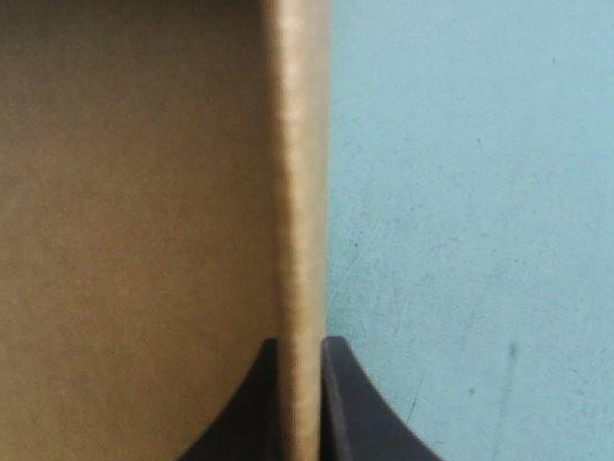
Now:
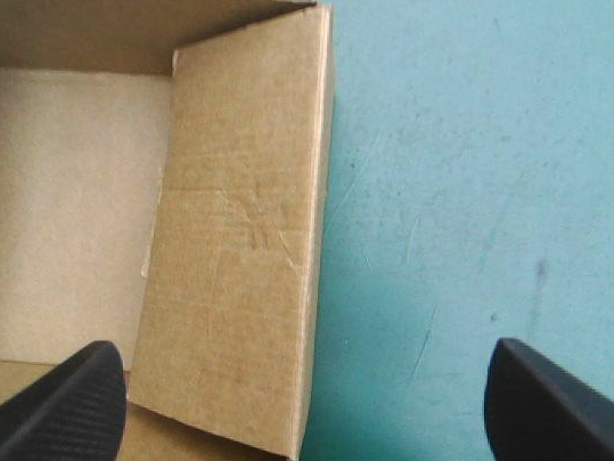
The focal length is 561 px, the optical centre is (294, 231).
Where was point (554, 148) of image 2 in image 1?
[524, 248]
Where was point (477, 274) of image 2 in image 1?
[459, 350]
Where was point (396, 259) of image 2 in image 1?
[389, 331]
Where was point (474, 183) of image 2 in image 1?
[458, 270]
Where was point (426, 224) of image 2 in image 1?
[416, 302]
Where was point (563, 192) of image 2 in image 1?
[531, 285]
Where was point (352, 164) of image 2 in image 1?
[355, 244]
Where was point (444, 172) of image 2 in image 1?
[433, 259]
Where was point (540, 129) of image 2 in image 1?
[513, 231]
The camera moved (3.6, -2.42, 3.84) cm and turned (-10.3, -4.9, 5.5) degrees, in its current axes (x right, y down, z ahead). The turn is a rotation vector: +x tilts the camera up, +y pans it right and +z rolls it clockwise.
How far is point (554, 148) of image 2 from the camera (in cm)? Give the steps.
Match in image 1: (524, 248)
Lens distortion: small
With the camera's turn undone = (524, 248) rotated by (10.3, 4.9, -5.5) degrees = (582, 119)
Parallax in y = 119 - 148 = -29 px
Pixels from centre = 119 - 231 = -112 px
Depth = (focal length * move down - pixels from centre * move ahead) / parallax = (561 * (-2.42) - (-112) * 3.84) / (-29) = (-1357.62 - (-430.08)) / (-29) = -927.54 / (-29) = 32.0 cm
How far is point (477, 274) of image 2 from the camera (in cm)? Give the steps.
Match in image 1: (459, 350)
Lens distortion: small
With the camera's turn undone = (459, 350) rotated by (10.3, 4.9, -5.5) degrees = (515, 231)
Parallax in y = 231 - 274 = -43 px
Pixels from centre = 231 - 231 = 0 px
Depth = (focal length * move down - pixels from centre * move ahead) / parallax = (561 * (-2.42) - 0 * 3.84) / (-43) = (-1357.62 - 0) / (-43) = -1357.62 / (-43) = 31.6 cm
